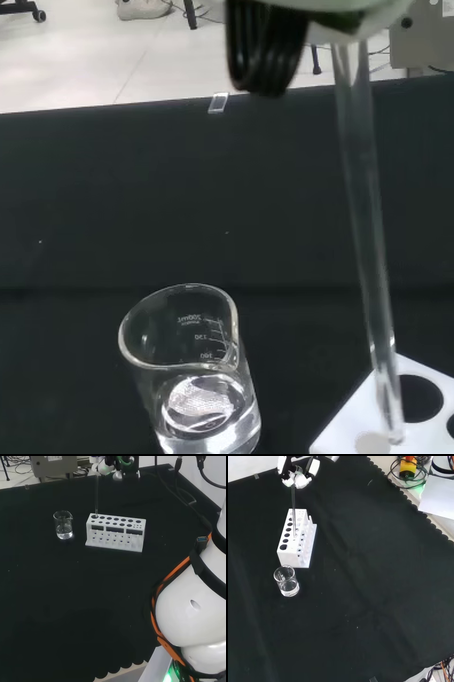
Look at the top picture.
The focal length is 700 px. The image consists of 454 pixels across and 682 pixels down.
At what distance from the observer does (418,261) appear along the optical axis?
1.752ft

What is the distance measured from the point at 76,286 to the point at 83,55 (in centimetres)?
267.3

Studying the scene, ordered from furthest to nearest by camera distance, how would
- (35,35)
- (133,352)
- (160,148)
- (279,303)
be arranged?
(35,35), (160,148), (279,303), (133,352)

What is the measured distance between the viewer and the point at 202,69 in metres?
2.75

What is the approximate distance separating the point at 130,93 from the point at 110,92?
9.0cm

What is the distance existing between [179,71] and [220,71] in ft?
0.58

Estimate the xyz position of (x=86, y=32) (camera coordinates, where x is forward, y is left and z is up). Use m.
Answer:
(3.308, 0.655, 0.908)

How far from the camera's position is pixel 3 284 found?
60.6cm

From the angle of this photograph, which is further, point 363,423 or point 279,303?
point 279,303

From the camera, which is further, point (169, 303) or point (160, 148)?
point (160, 148)

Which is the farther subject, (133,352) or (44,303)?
(44,303)

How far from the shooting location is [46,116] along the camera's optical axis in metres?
0.87

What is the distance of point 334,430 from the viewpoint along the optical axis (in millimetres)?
322

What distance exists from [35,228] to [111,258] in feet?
0.34

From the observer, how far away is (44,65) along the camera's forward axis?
3.07m

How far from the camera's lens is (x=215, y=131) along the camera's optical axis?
0.76 metres

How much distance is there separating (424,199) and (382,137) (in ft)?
0.38

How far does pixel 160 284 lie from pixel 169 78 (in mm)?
2250

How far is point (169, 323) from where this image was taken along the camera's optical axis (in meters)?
0.42

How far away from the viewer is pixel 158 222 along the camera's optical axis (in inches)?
25.26

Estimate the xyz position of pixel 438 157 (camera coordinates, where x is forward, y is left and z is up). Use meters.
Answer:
(0.642, -0.192, 0.063)

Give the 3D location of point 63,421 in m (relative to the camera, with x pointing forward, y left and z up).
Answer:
(0.472, 0.110, -0.131)

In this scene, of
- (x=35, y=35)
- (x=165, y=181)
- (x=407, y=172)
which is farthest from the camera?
(x=35, y=35)
